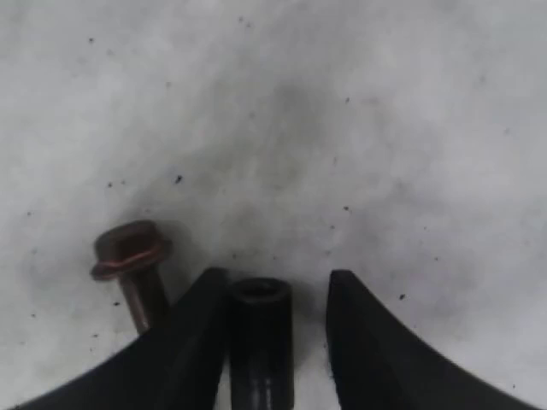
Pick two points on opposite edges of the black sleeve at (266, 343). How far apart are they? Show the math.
True size ≈ 1.7 cm
Opposite edges: (228, 343), (292, 343)
Size in the image = 292 − 228 = 64 px
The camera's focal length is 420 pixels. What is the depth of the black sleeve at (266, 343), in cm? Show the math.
Distance = focal length × true size / size in the image = 420 × 1.7 / 64 = 11.2 cm
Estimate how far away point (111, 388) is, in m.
0.063
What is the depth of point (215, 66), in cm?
11.4
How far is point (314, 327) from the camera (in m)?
0.127
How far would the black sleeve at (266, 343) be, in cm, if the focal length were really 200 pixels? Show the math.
Distance = focal length × true size / size in the image = 200 × 1.7 / 64 = 5.3 cm
